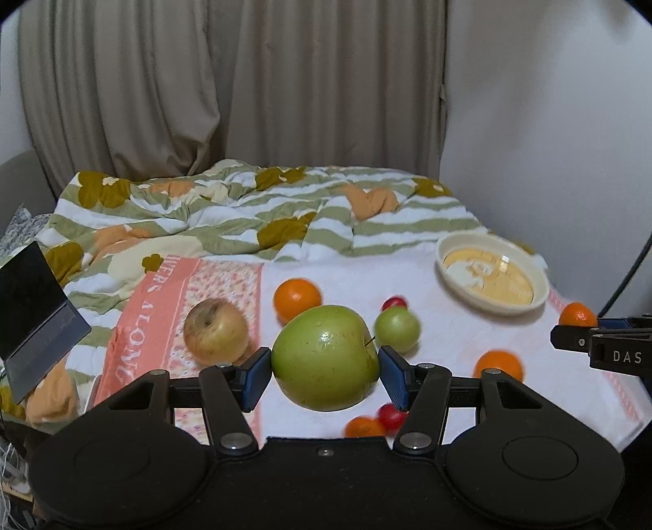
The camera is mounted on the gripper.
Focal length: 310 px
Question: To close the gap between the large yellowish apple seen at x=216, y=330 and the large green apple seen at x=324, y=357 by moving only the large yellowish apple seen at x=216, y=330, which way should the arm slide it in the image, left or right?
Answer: Right.

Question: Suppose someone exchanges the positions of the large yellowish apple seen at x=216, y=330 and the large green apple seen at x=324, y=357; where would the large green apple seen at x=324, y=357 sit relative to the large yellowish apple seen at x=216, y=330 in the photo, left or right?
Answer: Left.

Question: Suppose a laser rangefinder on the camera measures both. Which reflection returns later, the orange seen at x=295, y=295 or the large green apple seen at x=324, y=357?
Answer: The orange.

